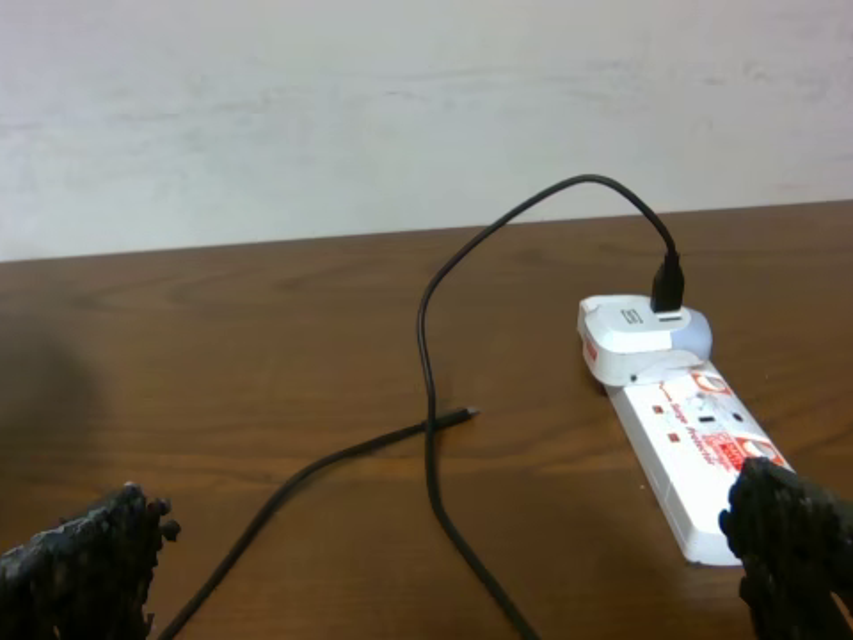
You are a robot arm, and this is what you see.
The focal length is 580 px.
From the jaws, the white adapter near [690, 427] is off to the right as seen in the photo.
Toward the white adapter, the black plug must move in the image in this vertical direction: down.
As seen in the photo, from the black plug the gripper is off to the left.
